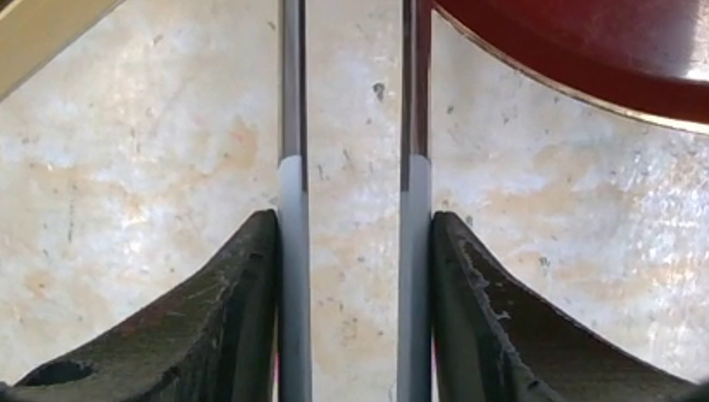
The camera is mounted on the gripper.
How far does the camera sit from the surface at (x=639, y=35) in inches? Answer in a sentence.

From the viewpoint of this photo, the surface at (x=639, y=35) is 9.1 inches away.

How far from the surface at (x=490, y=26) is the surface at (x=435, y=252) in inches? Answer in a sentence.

The Euclidean distance from the surface at (x=435, y=252) to the surface at (x=490, y=26) measures 4.7 inches.

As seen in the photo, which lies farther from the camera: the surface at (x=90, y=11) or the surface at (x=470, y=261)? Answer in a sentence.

Comparing the surface at (x=470, y=261) and the surface at (x=90, y=11), the more distant object is the surface at (x=90, y=11).

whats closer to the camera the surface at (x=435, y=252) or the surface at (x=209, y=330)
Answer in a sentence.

Out of the surface at (x=435, y=252) and the surface at (x=209, y=330), closest to the camera is the surface at (x=209, y=330).

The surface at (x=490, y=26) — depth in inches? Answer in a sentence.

Judging by eye, the surface at (x=490, y=26) is 9.0 inches from the camera.

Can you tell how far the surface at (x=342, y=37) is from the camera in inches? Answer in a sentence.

Seen from the camera, the surface at (x=342, y=37) lies at a depth of 10.2 inches.

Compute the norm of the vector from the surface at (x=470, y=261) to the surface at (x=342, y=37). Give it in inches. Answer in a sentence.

The distance from the surface at (x=470, y=261) to the surface at (x=342, y=37) is 6.3 inches.

